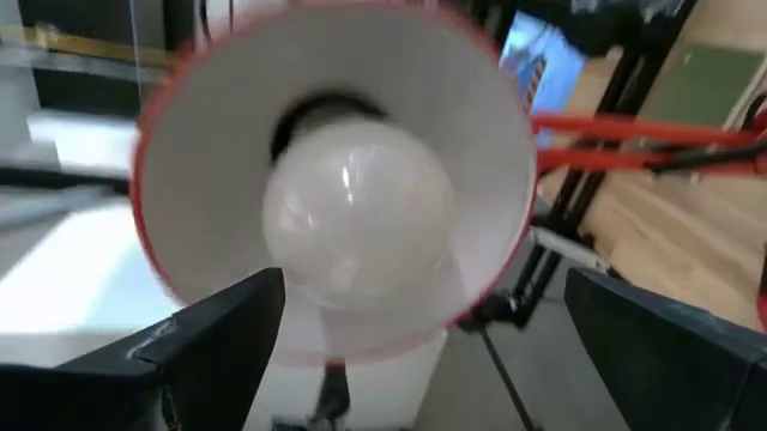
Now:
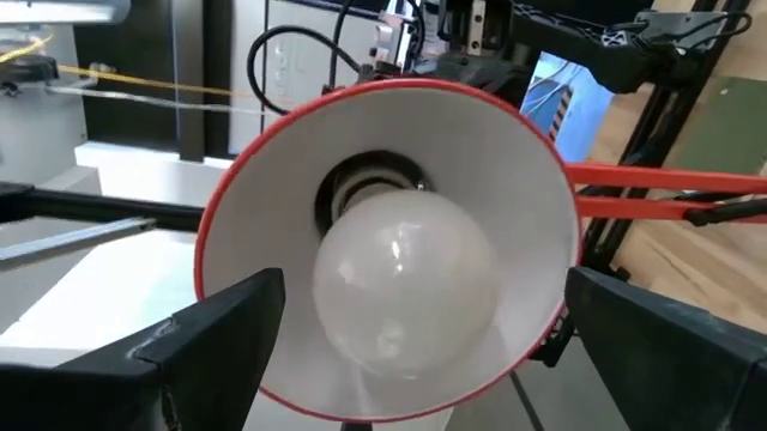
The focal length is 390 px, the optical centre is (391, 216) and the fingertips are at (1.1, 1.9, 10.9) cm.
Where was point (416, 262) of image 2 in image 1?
[368, 191]
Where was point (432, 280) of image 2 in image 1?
[384, 210]
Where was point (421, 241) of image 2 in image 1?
[373, 169]
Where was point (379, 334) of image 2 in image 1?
[332, 268]
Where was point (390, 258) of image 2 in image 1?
[340, 187]
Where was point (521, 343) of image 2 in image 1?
[479, 280]
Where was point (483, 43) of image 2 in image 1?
out of view
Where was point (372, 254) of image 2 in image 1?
[321, 184]
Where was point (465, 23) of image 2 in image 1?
out of view
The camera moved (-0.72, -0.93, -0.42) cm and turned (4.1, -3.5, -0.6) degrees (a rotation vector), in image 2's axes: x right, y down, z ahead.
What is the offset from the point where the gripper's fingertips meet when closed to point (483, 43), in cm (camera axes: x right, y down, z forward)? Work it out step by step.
Match in image 1: out of view, so can't triangulate
Estimated depth ≈ 28.3 cm
Right of the camera = (x - centre x) * depth / focal length = (483 - 391) * 28.3 / 390 = 6.7 cm
Down from the camera = (y - centre y) * depth / focal length = (43 - 216) * 28.3 / 390 = -12.6 cm
From the fingertips = (right, down, depth) - fingertips = (6.7, -12.6, 28.3) - (1.1, 1.9, 10.9) = (5.6, -14.5, 17.4) cm
Is that point where the fingertips would close? no
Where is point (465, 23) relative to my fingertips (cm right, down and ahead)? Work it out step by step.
Match in image 1: out of view, so can't triangulate
Estimated depth ≈ 28.0 cm
Right of the camera ≈ 5.4 cm
Down from the camera ≈ -14.0 cm
From the fingertips = (right, down, depth) - fingertips = (5.4, -14.0, 28.0) - (1.1, 1.9, 10.9) = (4.3, -15.9, 17.1) cm
Is that point where the fingertips would close? no
